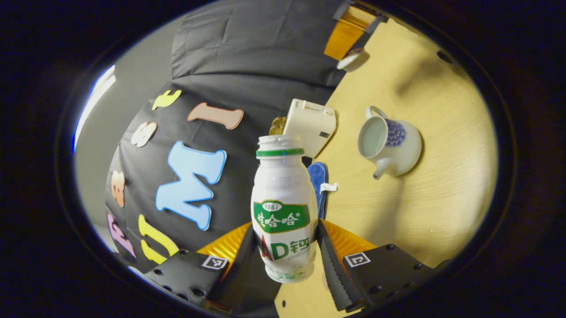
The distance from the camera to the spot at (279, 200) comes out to 3.8 in.
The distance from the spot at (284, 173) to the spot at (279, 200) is 0.9 in.
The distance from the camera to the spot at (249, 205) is 19.8 in.
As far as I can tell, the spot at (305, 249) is 3.9 in from the camera.
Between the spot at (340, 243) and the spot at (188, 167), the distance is 24.6 in.
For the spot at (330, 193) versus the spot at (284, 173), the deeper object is the spot at (330, 193).
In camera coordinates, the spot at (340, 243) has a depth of 3.4 in.
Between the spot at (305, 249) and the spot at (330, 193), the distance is 11.4 in.
